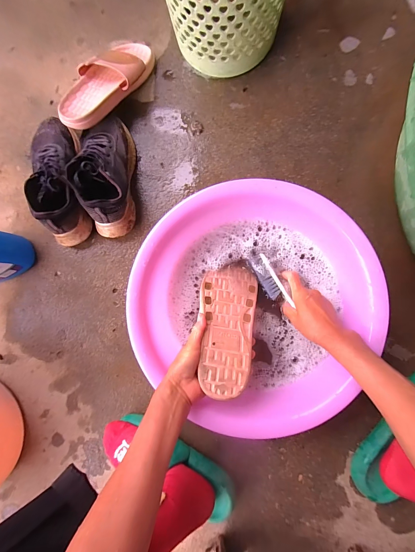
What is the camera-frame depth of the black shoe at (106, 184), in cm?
51.4
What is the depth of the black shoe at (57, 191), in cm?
52.4
